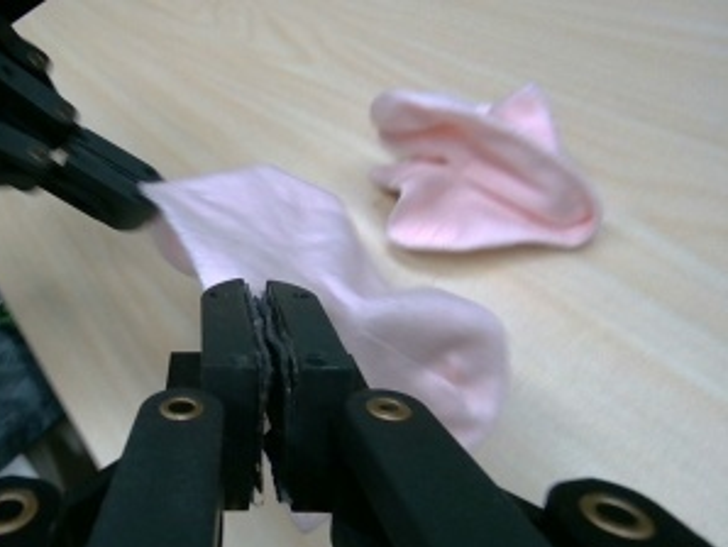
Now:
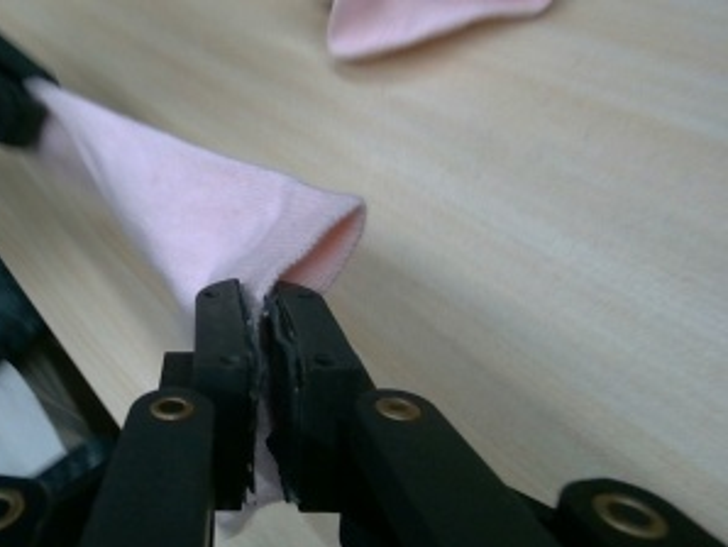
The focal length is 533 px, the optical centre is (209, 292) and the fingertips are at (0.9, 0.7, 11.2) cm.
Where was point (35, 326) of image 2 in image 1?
[52, 418]
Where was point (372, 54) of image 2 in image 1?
[429, 250]
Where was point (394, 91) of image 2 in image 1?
[443, 284]
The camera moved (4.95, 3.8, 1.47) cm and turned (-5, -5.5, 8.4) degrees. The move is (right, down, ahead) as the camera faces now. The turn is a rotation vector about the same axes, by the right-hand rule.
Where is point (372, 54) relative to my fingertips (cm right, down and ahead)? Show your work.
Match in image 1: (429, 250)
Lens distortion: small
Corrected for the turn = (429, 250) rotated by (5, 5.5, -8.4) degrees = (482, 162)
Parallax in x = 482 - 372 = 110 px
Pixels from centre = 482 - 209 = 273 px
Depth = (focal length * move right - pixels from centre * move ahead) / parallax = (533 * 4.95 - 273 * 1.47) / 110 = (2638.35 - 401.31) / 110 = 2237.04 / 110 = 20.3 cm
Right of the camera = (x - centre x) * depth / focal length = (372 - 209) * 20.3 / 533 = 6.2 cm
Down from the camera = (y - centre y) * depth / focal length = (54 - 292) * 20.3 / 533 = -9.1 cm
From the fingertips = (right, down, depth) - fingertips = (6.2, -9.1, 20.3) - (0.9, 0.7, 11.2) = (5.3, -9.8, 9.1) cm
Would closing now pinch that exact spot? no
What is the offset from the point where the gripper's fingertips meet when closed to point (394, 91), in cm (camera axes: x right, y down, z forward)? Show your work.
Match in image 1: (443, 284)
Lens distortion: small
Corrected for the turn = (443, 284) rotated by (5, 5.5, -8.4) degrees = (502, 196)
Parallax in x = 502 - 394 = 108 px
Pixels from centre = 502 - 209 = 293 px
Depth = (focal length * move right - pixels from centre * move ahead) / parallax = (533 * 4.95 - 293 * 1.47) / 108 = (2638.35 - 430.71) / 108 = 2207.64 / 108 = 20.4 cm
Right of the camera = (x - centre x) * depth / focal length = (394 - 209) * 20.4 / 533 = 7.1 cm
Down from the camera = (y - centre y) * depth / focal length = (91 - 292) * 20.4 / 533 = -7.7 cm
From the fingertips = (right, down, depth) - fingertips = (7.1, -7.7, 20.4) - (0.9, 0.7, 11.2) = (6.2, -8.4, 9.2) cm
Would closing now pinch that exact spot? no
